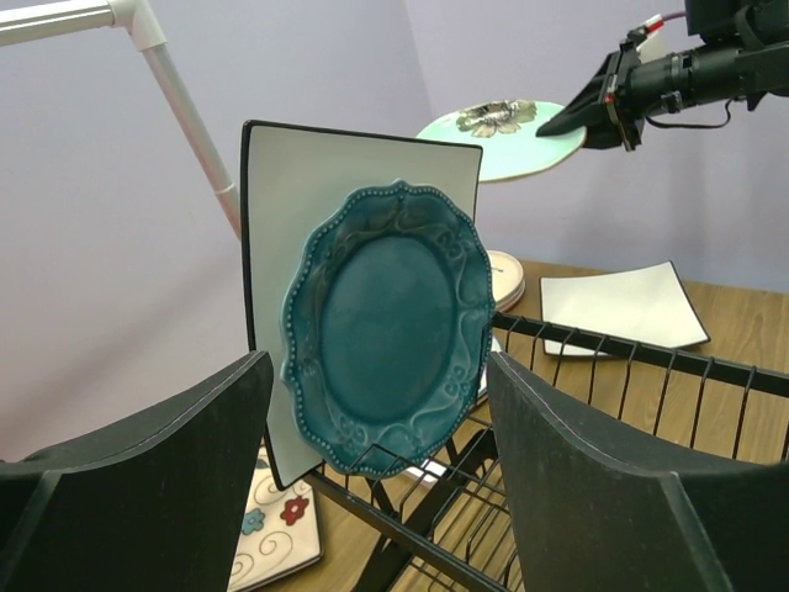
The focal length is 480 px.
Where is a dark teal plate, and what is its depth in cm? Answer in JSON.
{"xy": [390, 305], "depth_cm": 33.7}
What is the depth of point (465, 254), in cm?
38.2
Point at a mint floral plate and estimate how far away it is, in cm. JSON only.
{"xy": [502, 126], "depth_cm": 59.3}
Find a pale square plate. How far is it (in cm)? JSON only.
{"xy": [639, 305], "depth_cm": 73.0}
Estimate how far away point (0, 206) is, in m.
0.504
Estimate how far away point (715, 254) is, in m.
0.789
